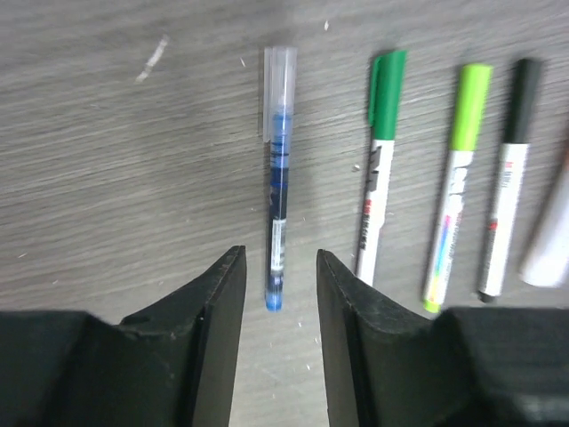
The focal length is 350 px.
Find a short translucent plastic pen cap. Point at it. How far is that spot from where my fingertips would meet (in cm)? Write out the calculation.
Where the fingertips would meet: pixel (279, 254), depth ≈ 14.9 cm
Short translucent plastic pen cap: pixel (279, 58), depth ≈ 16.5 cm
Forward = object depth − fingertip depth = 16.5 − 14.9 = 1.6 cm
Right of the fingertips ≈ 0.0 cm
Down from the fingertips ≈ -9.1 cm
Total distance = √(forward² + right² + down²) = √(1.6² + 0.0² + (-9.1)²) = 9.2 cm
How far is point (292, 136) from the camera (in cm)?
17.9
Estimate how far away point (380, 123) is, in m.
0.172
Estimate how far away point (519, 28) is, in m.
0.170
